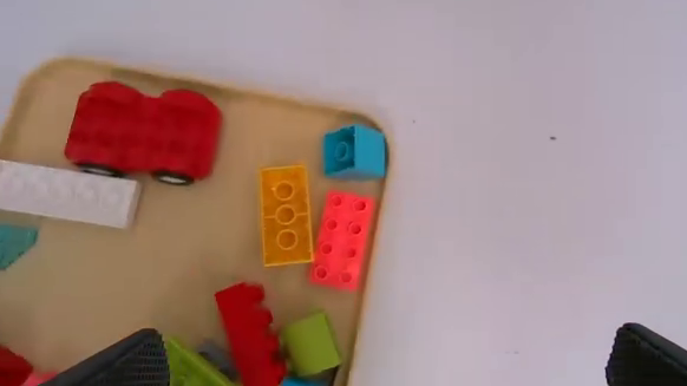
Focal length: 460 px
- With a barrier placed midway between the white brick seen at (67,195) and the blue brick seen at (354,154), which side of it in the image, right or left, would the arm reach to grab the white brick seen at (67,195)?
- left
- Which object has less sideways clearance from the picture's right border, the red-pink brick seen at (342,241) or the white brick seen at (67,195)?
- the red-pink brick
